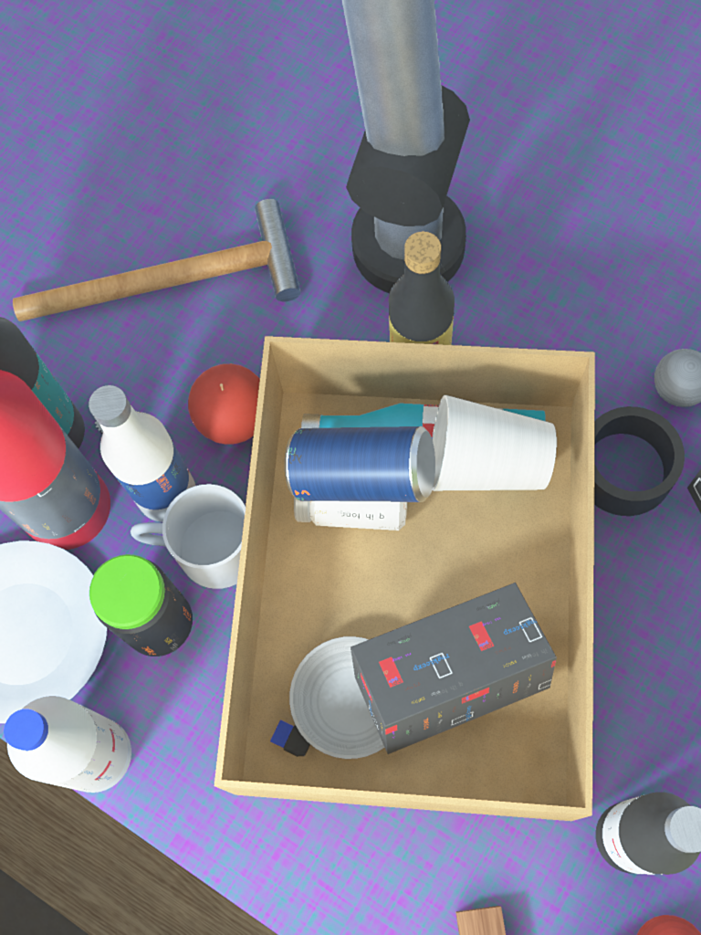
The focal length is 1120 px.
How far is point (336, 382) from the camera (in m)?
1.11
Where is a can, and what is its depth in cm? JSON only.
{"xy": [360, 464], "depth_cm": 96.3}
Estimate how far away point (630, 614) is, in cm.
105.2
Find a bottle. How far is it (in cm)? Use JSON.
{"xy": [422, 296], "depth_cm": 97.7}
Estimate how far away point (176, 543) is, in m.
1.07
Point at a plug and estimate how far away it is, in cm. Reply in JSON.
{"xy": [290, 739], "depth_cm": 101.4}
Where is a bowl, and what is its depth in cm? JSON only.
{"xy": [333, 702], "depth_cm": 103.2}
